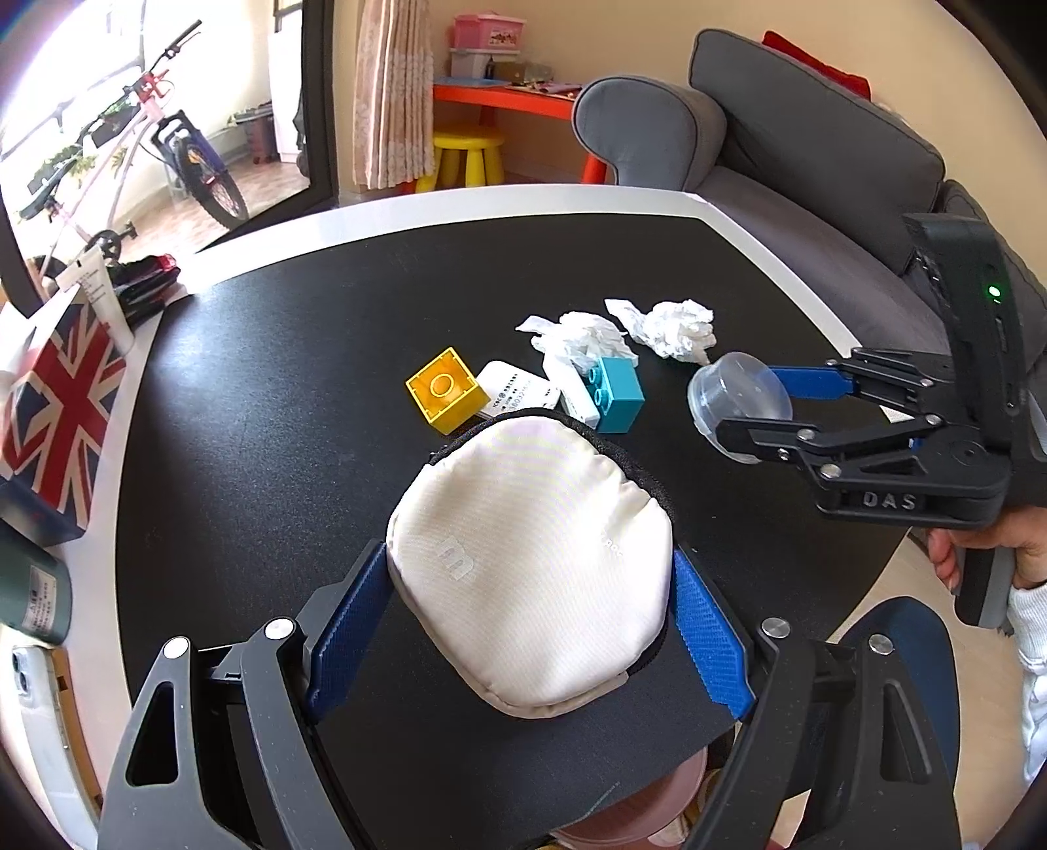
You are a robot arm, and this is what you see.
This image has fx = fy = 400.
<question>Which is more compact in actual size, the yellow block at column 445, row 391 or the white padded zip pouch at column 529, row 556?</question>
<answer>The yellow block.</answer>
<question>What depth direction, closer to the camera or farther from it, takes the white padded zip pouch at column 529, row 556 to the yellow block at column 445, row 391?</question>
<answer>Farther.</answer>
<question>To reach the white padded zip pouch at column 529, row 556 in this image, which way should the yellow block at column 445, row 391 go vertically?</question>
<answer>Down.</answer>
